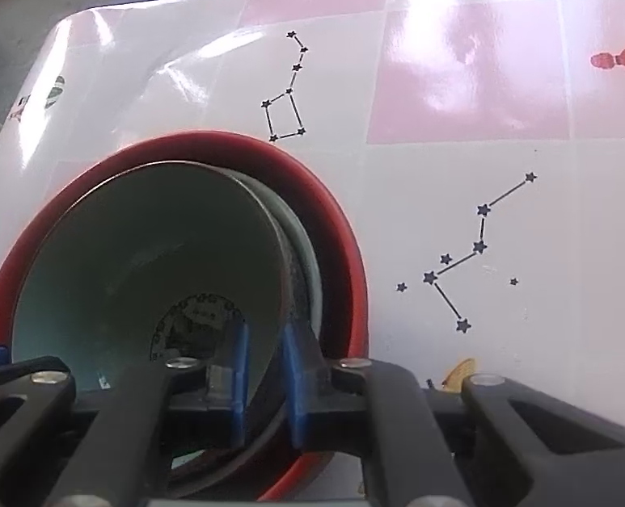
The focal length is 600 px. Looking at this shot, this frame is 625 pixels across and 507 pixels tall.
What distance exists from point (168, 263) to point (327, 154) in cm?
13.7

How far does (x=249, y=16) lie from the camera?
1.244 feet

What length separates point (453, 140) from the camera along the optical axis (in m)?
0.288

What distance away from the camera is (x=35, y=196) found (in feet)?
1.203

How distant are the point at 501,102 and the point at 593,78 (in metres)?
0.051

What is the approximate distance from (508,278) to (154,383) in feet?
0.625

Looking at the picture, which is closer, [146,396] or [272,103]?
[146,396]

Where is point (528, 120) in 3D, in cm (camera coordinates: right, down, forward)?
(10.6, -6.3, 27.8)

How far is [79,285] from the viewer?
0.194 metres

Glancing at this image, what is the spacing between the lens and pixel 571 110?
272 millimetres

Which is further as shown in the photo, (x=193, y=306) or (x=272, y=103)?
(x=272, y=103)

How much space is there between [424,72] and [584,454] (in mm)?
274

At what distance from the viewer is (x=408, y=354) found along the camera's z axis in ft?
0.814

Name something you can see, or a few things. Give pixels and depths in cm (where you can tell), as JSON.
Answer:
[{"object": "red bowl", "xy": [331, 218]}, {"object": "table", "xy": [614, 266], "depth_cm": 23.4}]

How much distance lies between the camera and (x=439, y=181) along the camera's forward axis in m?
0.280

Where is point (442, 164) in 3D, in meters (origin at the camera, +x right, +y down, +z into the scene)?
(0.063, -0.042, 0.284)

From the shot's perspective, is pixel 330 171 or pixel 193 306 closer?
pixel 193 306

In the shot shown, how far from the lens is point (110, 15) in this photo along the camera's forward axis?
0.434 m
